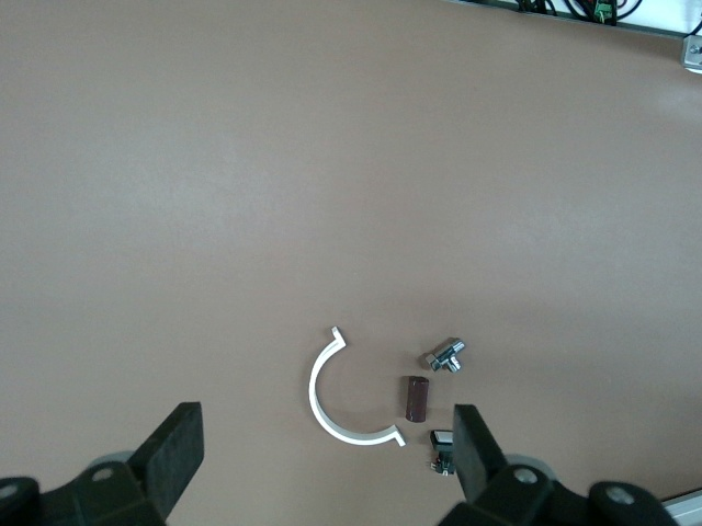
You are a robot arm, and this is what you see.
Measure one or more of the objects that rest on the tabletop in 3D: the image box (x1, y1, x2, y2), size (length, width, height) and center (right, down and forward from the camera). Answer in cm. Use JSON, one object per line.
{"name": "white curved plastic piece", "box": [309, 327, 406, 447], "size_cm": [19.9, 9.1, 2.0], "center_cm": [-0.9, 20.2, 62.2]}

